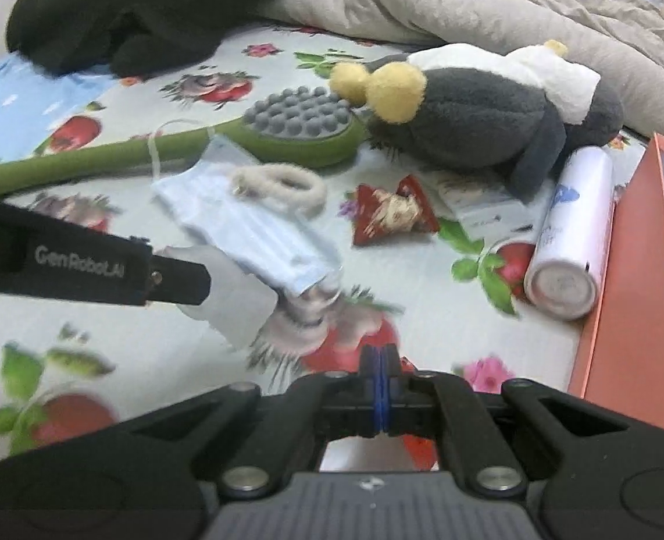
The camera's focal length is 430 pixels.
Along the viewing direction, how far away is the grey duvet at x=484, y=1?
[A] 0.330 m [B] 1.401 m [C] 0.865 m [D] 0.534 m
[D]
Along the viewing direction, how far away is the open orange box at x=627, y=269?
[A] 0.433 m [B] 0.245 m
[B]
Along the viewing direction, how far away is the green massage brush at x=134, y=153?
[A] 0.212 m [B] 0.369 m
[B]
